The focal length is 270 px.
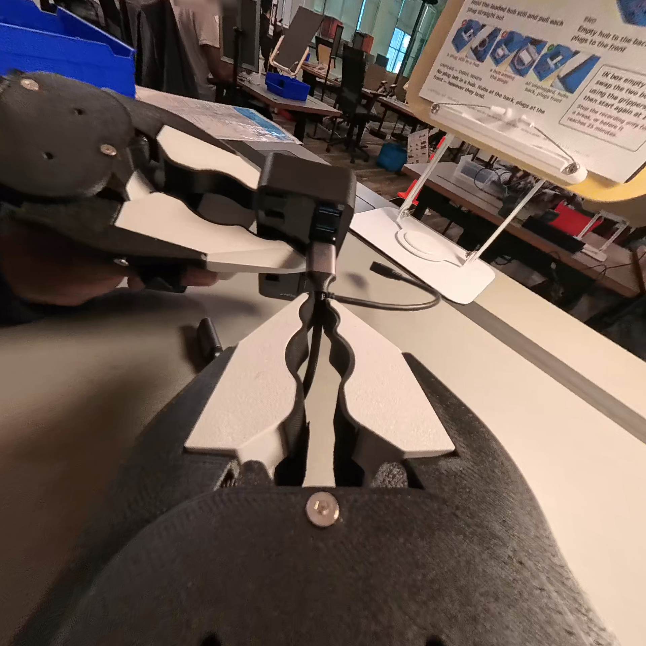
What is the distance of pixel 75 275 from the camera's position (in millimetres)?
157

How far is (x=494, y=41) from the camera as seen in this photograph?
0.33 m

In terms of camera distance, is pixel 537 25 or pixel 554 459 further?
pixel 537 25

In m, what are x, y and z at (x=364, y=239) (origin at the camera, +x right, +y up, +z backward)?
(0.062, 0.126, -0.406)

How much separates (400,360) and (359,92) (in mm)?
4260

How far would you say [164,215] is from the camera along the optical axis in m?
0.13

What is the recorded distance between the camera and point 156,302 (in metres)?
0.23

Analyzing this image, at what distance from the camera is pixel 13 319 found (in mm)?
178

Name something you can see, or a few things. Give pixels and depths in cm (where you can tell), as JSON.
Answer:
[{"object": "silver plug", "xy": [321, 260], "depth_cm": 14.7}, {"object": "black cable", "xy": [311, 353]}, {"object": "hub", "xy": [304, 206], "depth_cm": 13.4}]

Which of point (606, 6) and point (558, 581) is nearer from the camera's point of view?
point (558, 581)

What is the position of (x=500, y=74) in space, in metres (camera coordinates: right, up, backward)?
(0.220, 0.309, -0.337)

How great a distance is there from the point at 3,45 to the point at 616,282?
1.77m

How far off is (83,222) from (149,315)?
109 millimetres

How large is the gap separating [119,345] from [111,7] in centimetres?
378.6

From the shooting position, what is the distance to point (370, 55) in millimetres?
4870

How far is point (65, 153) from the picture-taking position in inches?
4.76

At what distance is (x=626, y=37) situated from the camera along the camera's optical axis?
269mm

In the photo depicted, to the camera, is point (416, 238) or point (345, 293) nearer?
point (345, 293)
